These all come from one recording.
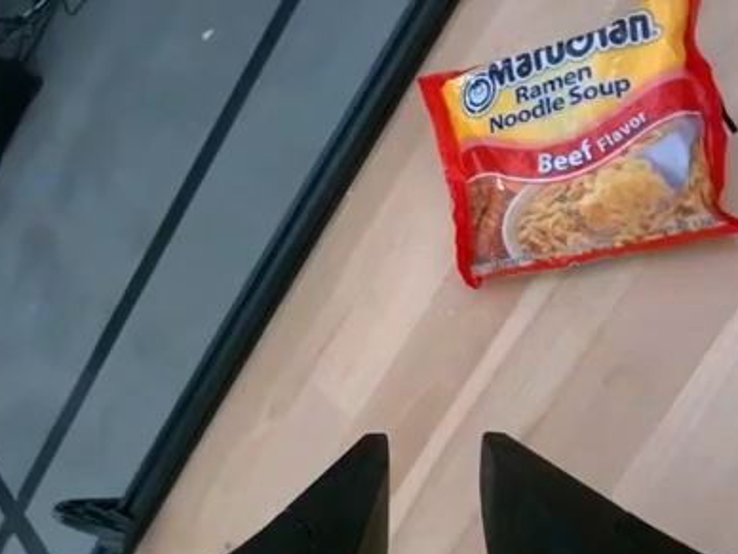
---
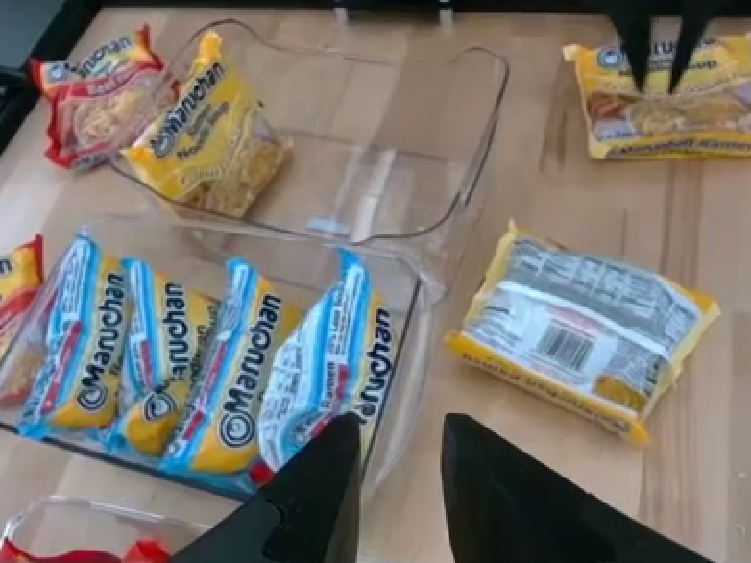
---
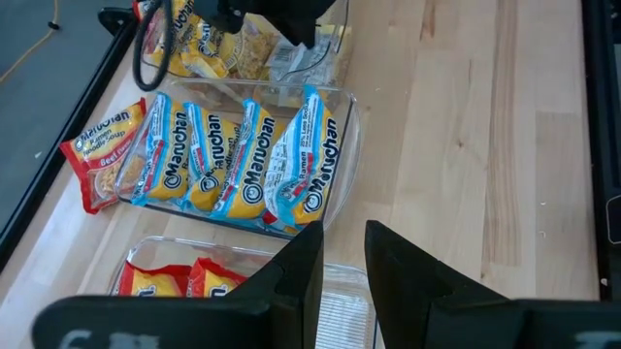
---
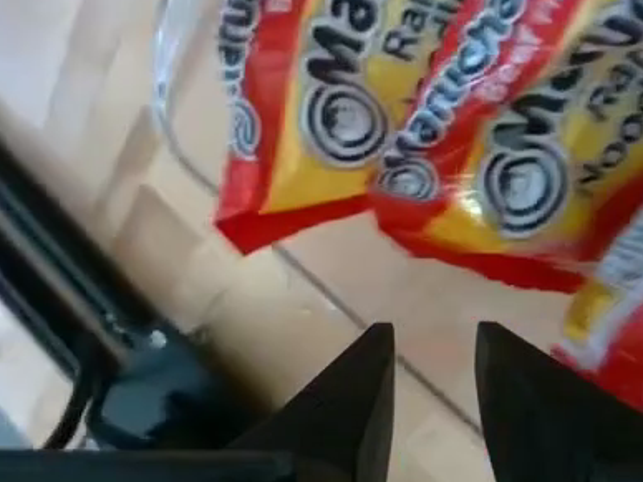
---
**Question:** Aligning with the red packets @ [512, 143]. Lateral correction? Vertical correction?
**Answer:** 1.8 centimetres to the right, 3.7 centimetres up.

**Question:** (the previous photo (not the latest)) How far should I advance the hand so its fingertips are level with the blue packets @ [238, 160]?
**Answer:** 21.0 centimetres.

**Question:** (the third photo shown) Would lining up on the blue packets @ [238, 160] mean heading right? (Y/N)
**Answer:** N.

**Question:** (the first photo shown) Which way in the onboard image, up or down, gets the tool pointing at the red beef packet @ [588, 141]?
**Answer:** Up.

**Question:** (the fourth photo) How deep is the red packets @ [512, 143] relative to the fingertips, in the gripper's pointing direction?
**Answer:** 2.2 centimetres.

